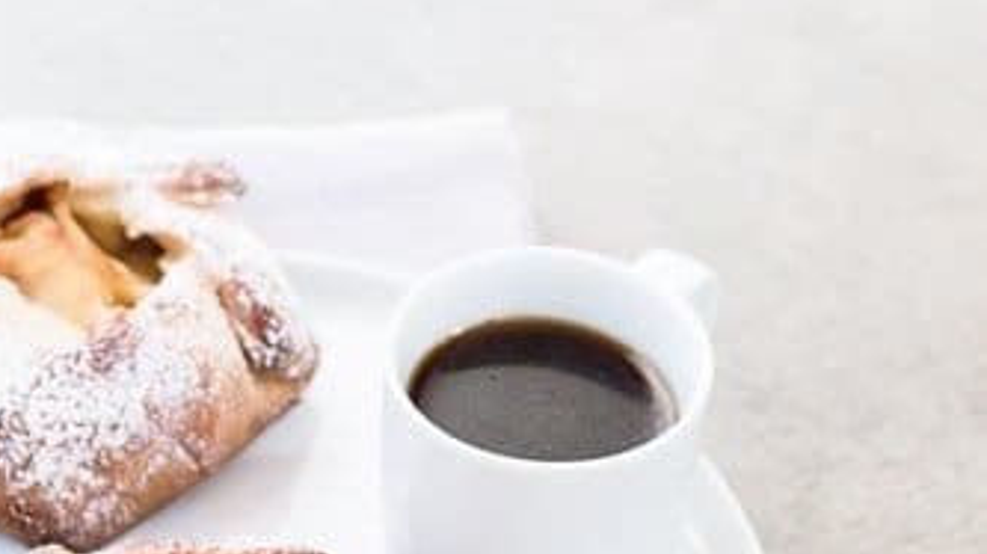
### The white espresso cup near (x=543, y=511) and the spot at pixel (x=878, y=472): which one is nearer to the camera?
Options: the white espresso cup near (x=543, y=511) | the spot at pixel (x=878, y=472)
the white espresso cup near (x=543, y=511)

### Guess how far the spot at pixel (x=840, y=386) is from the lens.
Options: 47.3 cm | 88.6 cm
88.6 cm

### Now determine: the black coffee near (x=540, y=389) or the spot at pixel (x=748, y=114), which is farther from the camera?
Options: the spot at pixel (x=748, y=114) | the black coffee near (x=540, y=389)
the spot at pixel (x=748, y=114)

